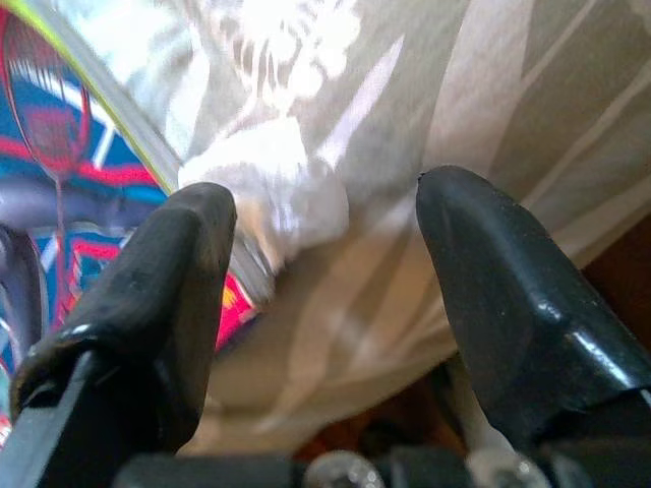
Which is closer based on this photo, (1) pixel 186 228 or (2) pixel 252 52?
(1) pixel 186 228

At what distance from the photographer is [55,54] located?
13.0 cm

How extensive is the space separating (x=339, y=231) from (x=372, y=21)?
5.4cm

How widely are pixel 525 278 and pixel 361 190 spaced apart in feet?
0.19

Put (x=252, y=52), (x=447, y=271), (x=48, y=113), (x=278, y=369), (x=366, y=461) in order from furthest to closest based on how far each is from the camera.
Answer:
(x=278, y=369), (x=48, y=113), (x=252, y=52), (x=447, y=271), (x=366, y=461)

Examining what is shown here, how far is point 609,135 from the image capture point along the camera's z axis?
9.7 centimetres

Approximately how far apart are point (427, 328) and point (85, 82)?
144 millimetres

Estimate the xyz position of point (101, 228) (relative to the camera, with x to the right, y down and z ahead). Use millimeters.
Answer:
(-83, -5, 152)

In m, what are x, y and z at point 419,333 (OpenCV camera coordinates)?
(0.037, 0.035, 0.154)

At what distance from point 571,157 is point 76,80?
147 millimetres

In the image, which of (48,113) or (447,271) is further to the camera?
(48,113)

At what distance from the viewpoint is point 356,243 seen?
4.88 inches

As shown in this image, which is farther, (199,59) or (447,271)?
(199,59)

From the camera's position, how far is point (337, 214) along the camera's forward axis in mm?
112

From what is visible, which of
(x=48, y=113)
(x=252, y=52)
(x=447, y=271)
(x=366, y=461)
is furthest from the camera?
(x=48, y=113)

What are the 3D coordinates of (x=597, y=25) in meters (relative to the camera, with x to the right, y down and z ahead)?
(0.057, -0.045, 0.083)

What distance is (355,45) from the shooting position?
3.87 inches

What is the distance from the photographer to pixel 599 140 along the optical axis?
3.86 inches

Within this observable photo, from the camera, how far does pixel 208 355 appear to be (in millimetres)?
77

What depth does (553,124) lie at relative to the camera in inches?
3.75

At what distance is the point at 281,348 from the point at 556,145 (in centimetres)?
11.6

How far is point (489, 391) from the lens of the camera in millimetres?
70

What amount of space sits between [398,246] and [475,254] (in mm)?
52
